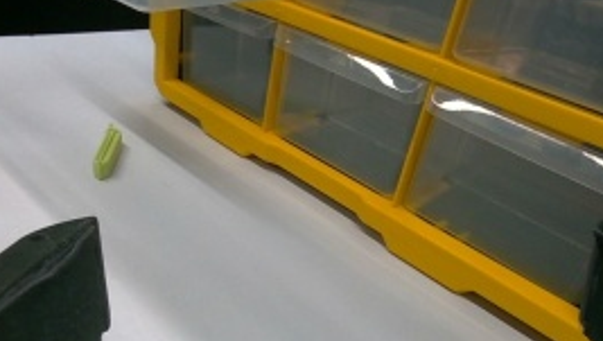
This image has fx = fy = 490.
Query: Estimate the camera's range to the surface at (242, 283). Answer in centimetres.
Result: About 26.4 centimetres from the camera.
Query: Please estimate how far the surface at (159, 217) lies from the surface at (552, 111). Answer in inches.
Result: About 8.9 inches, straight-line.
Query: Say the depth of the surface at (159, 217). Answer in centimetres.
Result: Around 30.3 centimetres.
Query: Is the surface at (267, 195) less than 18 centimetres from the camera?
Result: no
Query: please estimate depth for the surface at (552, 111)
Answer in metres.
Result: 0.232 metres.
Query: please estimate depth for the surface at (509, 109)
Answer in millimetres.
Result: Maybe 244 millimetres.
